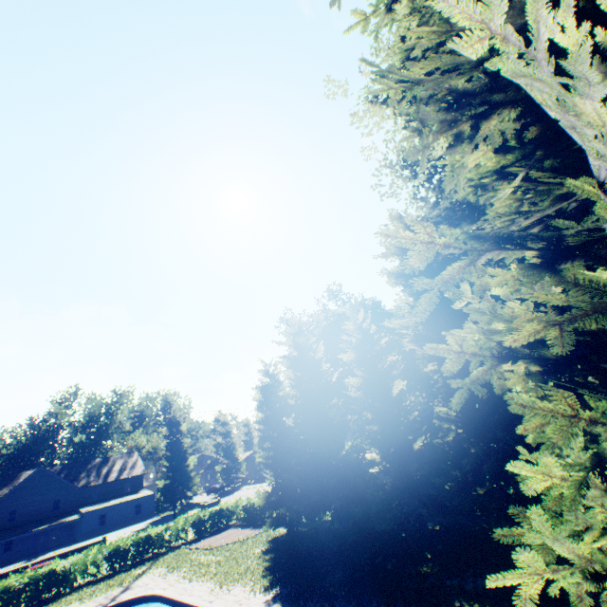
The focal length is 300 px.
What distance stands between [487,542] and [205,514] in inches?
961

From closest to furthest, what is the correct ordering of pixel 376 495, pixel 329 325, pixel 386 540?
pixel 386 540
pixel 376 495
pixel 329 325

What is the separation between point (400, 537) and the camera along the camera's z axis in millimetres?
15367

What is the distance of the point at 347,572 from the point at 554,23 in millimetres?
17332

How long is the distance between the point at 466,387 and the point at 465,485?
10483mm

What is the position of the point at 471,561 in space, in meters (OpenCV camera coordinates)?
(6.27, 9.59, 11.30)

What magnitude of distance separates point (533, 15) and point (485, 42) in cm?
46

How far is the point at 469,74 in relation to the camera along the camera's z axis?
5180 mm

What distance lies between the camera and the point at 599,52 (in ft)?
12.5

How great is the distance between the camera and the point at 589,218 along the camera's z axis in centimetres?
414

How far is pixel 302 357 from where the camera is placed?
72.4 feet

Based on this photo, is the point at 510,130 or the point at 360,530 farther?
the point at 360,530

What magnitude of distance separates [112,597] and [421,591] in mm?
17668

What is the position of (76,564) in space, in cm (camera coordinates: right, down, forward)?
(-1572, 1808, 2100)

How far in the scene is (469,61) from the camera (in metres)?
4.87

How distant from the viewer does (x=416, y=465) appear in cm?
1509

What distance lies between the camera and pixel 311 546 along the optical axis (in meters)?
17.0

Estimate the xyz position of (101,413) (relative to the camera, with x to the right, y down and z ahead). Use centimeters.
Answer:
(-4670, 2548, 7000)

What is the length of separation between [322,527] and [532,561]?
834 inches

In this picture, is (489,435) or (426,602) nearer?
(426,602)

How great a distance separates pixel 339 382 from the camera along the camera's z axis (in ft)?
126

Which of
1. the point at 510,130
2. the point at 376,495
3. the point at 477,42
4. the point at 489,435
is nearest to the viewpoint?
the point at 477,42
